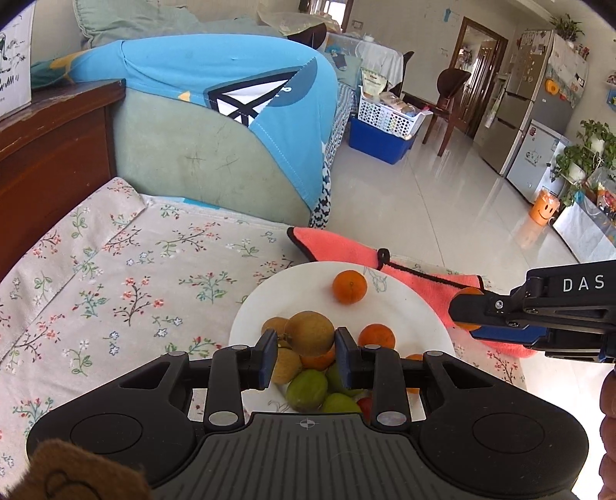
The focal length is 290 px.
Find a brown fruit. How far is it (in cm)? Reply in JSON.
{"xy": [308, 332], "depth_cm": 14.9}
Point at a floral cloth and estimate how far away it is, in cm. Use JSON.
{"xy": [135, 278], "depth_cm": 26.0}
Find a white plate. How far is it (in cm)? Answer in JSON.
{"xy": [302, 287], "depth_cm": 28.0}
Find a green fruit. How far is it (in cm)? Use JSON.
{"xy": [307, 391], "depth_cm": 18.8}
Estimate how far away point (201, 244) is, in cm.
32.3
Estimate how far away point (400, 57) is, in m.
1.784
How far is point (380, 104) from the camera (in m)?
1.422
